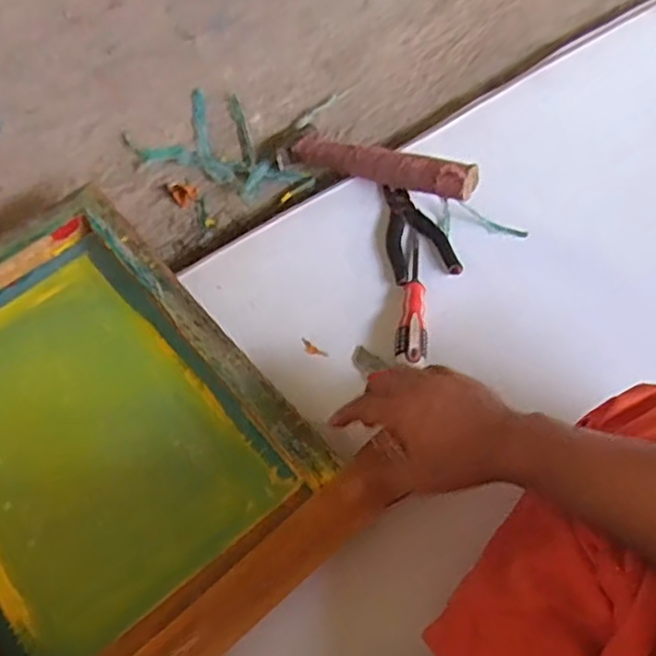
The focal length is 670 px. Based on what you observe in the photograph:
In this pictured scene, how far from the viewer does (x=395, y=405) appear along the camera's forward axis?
0.527m

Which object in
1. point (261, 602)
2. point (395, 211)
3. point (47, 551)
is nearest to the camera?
point (261, 602)

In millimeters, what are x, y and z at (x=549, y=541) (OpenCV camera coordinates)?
(162, 157, 487)

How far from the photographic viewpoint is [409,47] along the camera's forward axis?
951 millimetres

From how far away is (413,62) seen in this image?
3.076 feet

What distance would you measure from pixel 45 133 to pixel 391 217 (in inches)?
17.93

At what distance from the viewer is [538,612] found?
47.0 centimetres

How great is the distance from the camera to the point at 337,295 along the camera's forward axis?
2.406ft

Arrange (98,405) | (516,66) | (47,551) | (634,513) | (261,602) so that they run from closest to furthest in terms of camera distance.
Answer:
(634,513), (261,602), (47,551), (98,405), (516,66)

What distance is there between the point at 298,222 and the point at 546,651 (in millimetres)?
507

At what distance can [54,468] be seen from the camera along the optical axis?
629 mm

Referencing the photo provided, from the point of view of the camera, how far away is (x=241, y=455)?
629 mm

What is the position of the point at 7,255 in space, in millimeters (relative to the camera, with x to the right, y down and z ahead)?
(-332, -75, 693)

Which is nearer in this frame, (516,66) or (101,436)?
(101,436)

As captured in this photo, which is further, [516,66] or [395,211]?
[516,66]

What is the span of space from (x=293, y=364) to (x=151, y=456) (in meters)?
0.167

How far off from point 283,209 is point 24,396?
1.167 feet

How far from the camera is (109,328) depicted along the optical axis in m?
0.675

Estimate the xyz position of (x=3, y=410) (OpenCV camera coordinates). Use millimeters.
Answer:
(-319, 81, 649)

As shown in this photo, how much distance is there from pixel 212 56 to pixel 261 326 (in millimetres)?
446

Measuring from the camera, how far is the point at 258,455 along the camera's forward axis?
0.628 meters

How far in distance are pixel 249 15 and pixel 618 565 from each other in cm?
86.3
